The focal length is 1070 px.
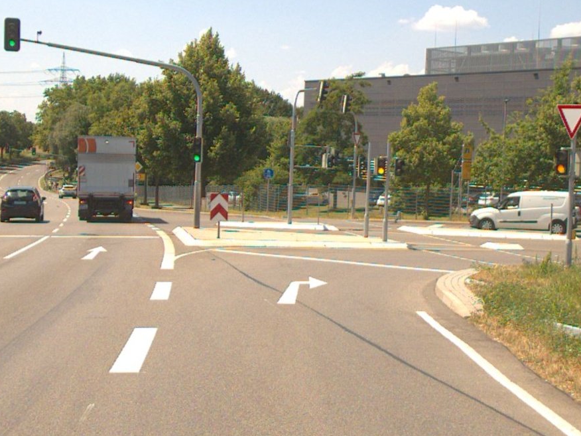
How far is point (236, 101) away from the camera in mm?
70548

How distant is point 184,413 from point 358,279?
11853mm

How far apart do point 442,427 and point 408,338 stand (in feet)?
13.9

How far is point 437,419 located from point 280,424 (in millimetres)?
1104

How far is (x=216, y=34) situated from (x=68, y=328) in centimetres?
6104

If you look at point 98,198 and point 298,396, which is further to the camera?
point 98,198

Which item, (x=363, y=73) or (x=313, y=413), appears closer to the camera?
(x=313, y=413)

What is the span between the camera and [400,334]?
38.4 ft

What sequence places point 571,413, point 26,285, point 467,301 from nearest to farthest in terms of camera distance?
point 571,413, point 467,301, point 26,285

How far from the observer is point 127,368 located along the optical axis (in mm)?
9226

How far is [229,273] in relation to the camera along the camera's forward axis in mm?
19713

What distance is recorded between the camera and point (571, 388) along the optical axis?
28.2 feet

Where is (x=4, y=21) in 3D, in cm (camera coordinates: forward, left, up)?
(3563, 953, 625)

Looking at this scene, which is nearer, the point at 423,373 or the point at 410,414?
the point at 410,414

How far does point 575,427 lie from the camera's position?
7.22 m

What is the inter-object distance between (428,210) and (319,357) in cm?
5342

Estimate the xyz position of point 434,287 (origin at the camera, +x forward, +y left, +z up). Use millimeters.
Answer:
(17529, -2358, -1072)

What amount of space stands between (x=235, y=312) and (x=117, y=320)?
1670mm

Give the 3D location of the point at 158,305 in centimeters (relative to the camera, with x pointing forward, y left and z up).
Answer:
(1418, 174, -110)

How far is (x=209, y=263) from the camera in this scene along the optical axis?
22.4 metres

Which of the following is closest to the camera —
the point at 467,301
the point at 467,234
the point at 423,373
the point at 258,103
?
the point at 423,373

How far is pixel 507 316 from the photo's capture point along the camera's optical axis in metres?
12.5

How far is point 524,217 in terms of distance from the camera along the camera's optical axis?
155ft
